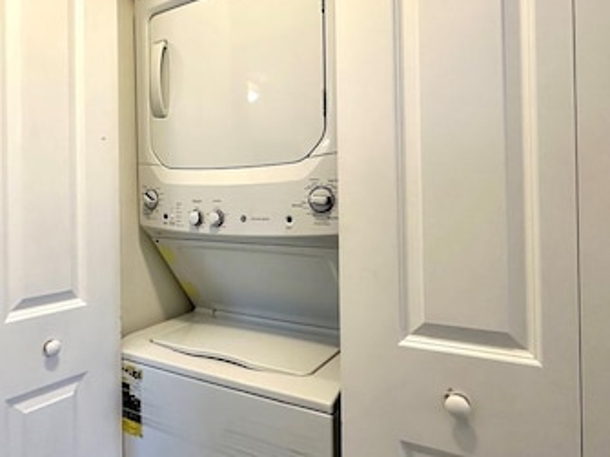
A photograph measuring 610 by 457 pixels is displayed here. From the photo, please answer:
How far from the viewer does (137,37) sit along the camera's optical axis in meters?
1.46

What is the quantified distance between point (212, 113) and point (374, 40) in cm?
61

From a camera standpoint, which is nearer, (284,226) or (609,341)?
(609,341)

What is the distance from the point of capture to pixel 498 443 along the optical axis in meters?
0.91

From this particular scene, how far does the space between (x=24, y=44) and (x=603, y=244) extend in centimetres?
127

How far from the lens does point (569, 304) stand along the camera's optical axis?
846mm

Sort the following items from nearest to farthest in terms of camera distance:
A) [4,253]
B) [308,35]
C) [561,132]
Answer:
[561,132], [4,253], [308,35]

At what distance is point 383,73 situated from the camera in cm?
92

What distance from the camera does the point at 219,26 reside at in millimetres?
1315

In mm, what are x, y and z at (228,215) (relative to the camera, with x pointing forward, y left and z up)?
(1334, 239, 43)

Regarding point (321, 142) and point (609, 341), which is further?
point (321, 142)

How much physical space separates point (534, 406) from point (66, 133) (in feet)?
3.95

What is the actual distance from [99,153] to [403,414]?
3.33 ft

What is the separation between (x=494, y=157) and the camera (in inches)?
34.2

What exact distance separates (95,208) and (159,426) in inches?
26.0

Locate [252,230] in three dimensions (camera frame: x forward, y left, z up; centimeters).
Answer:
(130, 16, 0)

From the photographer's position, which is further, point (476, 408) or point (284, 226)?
point (284, 226)

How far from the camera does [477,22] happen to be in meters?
0.86

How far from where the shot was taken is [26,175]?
1033 millimetres

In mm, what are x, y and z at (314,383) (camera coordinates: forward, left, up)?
(1159, -8, -372)

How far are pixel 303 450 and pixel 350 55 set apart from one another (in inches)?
35.1

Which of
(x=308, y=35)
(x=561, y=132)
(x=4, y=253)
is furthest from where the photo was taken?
(x=308, y=35)

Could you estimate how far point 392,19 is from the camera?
0.91 meters
